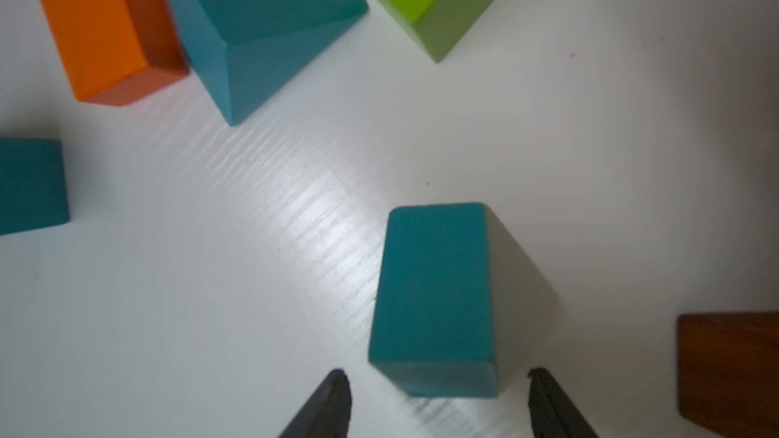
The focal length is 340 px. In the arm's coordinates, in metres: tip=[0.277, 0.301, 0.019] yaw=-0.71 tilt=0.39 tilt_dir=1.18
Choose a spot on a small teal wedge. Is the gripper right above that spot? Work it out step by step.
Small teal wedge: pixel (434, 289)
Where the gripper would land: (436, 386)
Error right in the picture: about 0.000 m
Error up in the picture: about 0.029 m
Picture right, in the arm's axes = (cos(yaw), sin(yaw)) = (cos(-0.71), sin(-0.71)) = (0.758, -0.652)
Picture up, in the arm's axes = (-sin(yaw), cos(yaw)) = (0.652, 0.758)
Move = error right * picture right + error up * picture up = 0.000 * (0.758, -0.652) + 0.029 * (0.652, 0.758) = (0.019, 0.022) m
Target = tip + move = (0.277, 0.301) + (0.019, 0.022) = (0.296, 0.323) m
Length of the move = sqrt(0.019^2 + 0.022^2) = 0.029 m
Lined up (within 0.02 m)? 0.029 >= 0.02, so no
